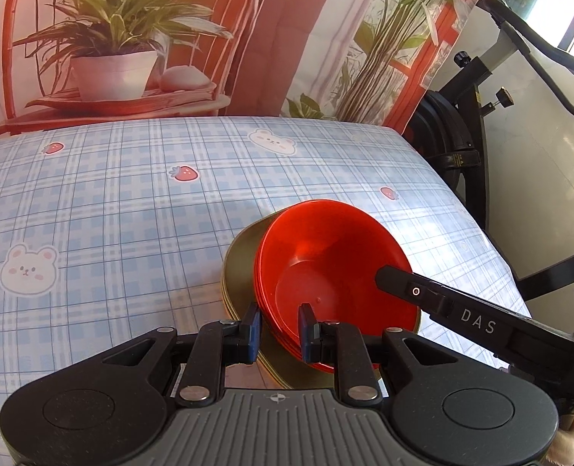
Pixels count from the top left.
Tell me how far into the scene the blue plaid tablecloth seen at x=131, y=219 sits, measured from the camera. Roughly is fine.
approximately 24 cm

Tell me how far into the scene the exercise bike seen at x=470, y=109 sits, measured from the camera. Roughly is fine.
approximately 64 cm

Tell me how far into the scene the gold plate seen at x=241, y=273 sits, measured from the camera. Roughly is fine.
approximately 19 cm

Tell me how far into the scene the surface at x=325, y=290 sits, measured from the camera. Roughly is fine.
approximately 22 cm

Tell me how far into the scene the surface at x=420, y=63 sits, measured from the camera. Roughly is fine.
approximately 56 cm

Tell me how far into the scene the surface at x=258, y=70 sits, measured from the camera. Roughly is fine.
approximately 48 cm

